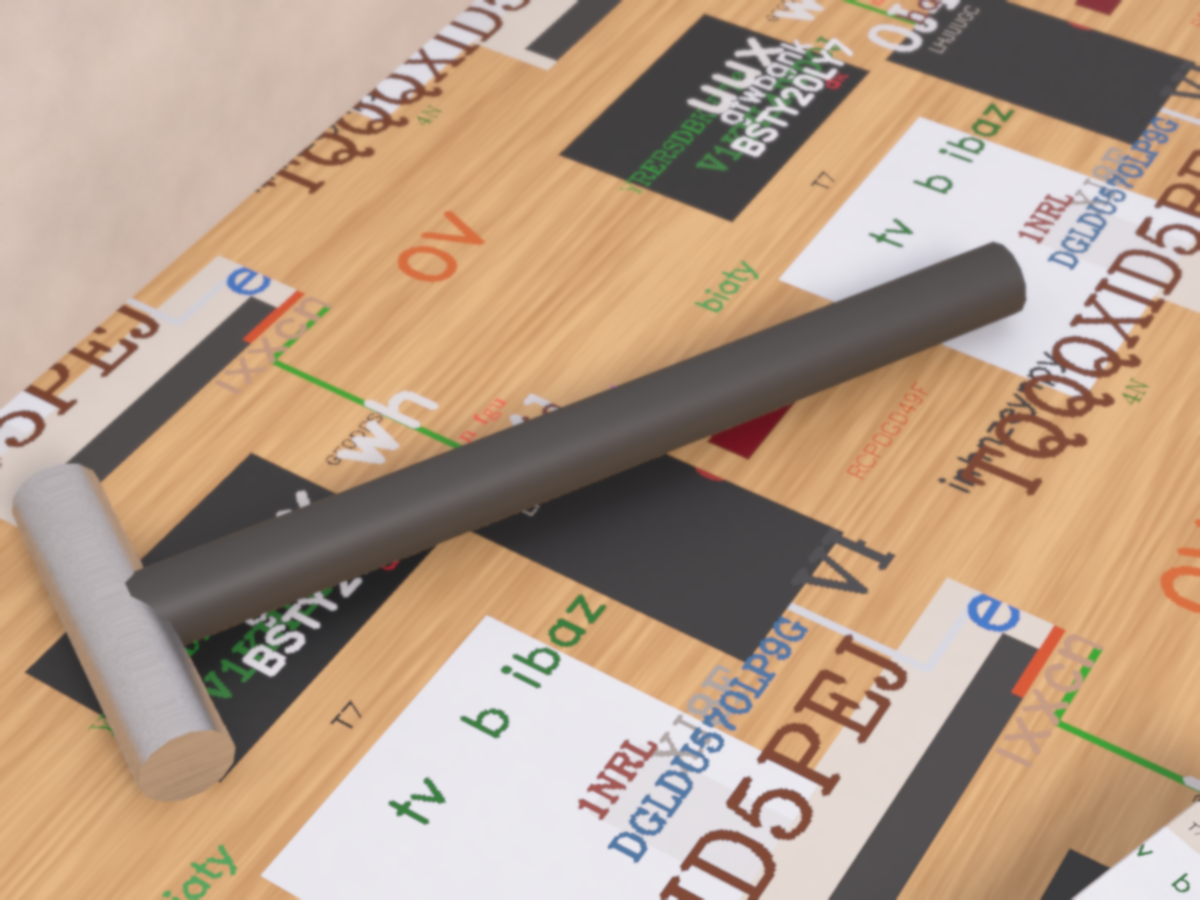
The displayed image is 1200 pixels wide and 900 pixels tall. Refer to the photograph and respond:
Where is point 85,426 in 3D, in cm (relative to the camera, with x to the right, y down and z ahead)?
(-16.1, -0.7, 68.2)

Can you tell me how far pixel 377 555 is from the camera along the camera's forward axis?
0.62 m

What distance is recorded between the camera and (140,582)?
603 mm

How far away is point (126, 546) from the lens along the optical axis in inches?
24.37

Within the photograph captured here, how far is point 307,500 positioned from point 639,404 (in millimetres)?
105

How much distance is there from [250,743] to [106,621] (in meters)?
0.05

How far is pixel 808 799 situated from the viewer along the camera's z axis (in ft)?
1.90

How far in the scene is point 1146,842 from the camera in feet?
1.72

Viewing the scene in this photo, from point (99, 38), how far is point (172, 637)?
19.1 cm

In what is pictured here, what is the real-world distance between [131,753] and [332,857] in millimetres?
59

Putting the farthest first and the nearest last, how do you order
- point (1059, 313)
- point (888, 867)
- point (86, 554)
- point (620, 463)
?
point (1059, 313), point (620, 463), point (86, 554), point (888, 867)

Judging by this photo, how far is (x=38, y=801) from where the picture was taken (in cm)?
58.4

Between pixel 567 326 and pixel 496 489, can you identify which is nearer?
pixel 496 489

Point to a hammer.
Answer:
[437,503]

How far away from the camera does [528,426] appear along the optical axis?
0.64m

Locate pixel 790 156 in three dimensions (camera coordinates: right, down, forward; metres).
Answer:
(0.067, -0.104, 0.769)

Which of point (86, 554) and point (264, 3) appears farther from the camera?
point (264, 3)

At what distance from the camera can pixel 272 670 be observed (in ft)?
2.01
